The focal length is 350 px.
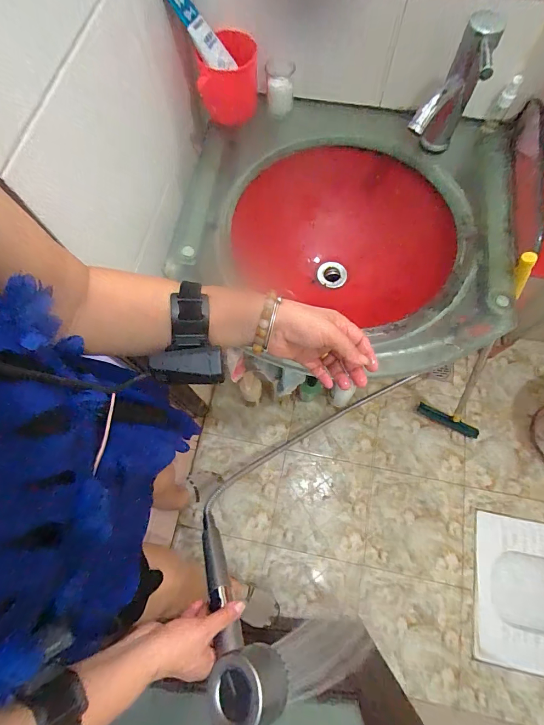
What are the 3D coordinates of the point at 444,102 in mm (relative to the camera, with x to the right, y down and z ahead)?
(268, -404, 551)

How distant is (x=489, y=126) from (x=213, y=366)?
715mm

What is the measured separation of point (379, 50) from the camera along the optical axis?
720mm

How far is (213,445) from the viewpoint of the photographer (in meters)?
1.215

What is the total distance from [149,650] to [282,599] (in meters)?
0.849

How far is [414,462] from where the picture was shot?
3.941 feet

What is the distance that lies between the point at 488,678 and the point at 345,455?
733 millimetres

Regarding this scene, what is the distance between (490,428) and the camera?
124.2 centimetres

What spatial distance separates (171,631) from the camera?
36.7 cm

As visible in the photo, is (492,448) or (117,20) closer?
(117,20)

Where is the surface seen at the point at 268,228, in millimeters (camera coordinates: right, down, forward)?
(-7, -302, 793)

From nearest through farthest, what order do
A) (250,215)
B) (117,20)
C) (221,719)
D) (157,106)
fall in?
(221,719) < (117,20) < (157,106) < (250,215)

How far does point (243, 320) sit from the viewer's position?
344 mm

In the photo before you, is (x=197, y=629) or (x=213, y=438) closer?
(x=197, y=629)

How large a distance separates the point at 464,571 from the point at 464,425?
18.20 inches

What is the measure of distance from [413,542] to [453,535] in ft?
0.450

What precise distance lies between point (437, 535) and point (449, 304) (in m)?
0.902

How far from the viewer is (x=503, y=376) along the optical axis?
1.280 m

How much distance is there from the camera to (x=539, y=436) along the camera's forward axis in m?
1.217

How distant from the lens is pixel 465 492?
45.71 inches

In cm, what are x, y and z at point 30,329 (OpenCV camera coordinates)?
(-13.8, -1.9, 19.8)

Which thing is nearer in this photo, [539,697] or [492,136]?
[492,136]

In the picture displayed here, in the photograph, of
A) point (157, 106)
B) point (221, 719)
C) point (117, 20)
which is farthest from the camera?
point (157, 106)
